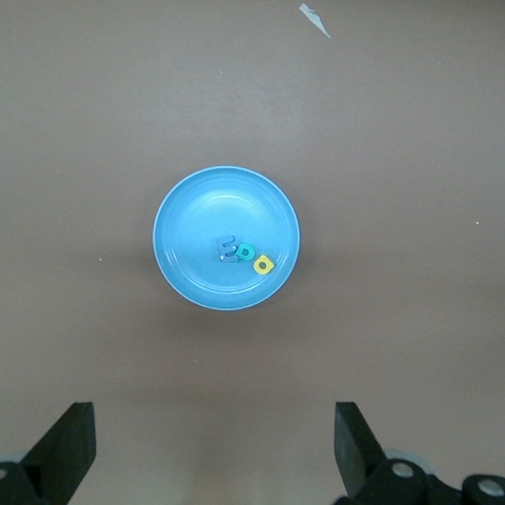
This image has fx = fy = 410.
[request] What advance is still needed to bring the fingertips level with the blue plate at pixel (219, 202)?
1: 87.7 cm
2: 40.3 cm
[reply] 2
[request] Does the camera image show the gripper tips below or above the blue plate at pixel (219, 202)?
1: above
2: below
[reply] 2
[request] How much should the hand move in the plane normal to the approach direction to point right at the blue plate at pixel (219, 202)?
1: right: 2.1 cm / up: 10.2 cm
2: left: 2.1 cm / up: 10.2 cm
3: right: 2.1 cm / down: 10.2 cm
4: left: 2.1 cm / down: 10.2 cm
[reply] 2
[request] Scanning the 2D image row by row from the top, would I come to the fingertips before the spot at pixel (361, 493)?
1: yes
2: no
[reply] 1
